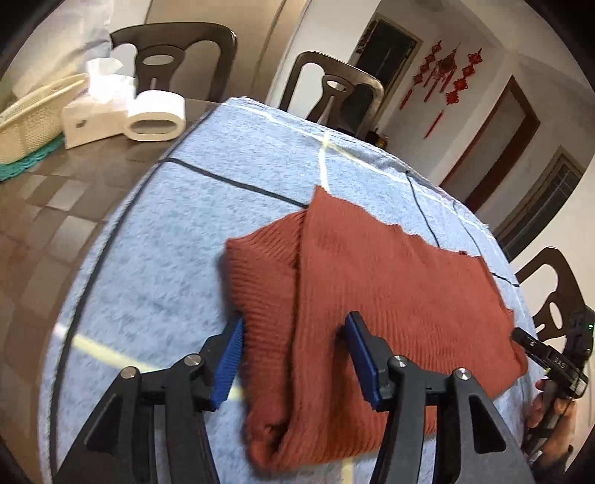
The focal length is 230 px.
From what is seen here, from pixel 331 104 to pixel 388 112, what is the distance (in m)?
2.691

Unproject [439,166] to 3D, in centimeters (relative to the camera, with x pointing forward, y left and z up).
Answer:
(184.9, -147.1, 90.7)

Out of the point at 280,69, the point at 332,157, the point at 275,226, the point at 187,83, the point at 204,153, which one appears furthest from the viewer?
the point at 280,69

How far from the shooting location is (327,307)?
130mm

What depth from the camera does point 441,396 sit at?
2.43 inches

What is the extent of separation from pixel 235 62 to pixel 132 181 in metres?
0.790

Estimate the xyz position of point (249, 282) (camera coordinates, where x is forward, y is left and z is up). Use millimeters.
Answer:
(122, 24, -14)

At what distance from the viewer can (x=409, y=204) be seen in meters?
0.305

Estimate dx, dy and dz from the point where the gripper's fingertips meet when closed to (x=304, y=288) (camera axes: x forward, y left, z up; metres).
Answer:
(0.001, -0.006, 0.016)

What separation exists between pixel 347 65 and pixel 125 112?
873mm

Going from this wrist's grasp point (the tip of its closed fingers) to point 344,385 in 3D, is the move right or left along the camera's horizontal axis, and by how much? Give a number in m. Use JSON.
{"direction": "right", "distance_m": 0.027}

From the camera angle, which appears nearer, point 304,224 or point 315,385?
point 315,385

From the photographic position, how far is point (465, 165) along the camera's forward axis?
207.7cm

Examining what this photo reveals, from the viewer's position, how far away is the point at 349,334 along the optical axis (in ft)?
0.372

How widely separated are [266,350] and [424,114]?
300.8cm

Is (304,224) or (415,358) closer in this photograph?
(415,358)

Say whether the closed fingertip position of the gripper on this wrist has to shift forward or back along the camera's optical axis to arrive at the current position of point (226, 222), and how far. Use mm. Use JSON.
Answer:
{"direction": "forward", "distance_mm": 26}

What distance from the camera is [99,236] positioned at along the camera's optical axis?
10.9 cm

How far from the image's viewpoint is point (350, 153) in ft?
1.037

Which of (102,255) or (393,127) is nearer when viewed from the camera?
(102,255)

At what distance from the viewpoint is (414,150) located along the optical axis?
86.87 inches

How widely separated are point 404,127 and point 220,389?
322.5 cm

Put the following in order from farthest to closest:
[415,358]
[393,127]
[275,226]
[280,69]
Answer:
[393,127], [280,69], [275,226], [415,358]

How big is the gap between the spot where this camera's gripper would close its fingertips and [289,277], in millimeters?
22

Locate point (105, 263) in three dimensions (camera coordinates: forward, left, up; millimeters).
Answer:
(102, 112, -4)

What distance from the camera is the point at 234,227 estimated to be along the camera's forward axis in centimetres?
15.6

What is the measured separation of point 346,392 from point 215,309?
0.083 m
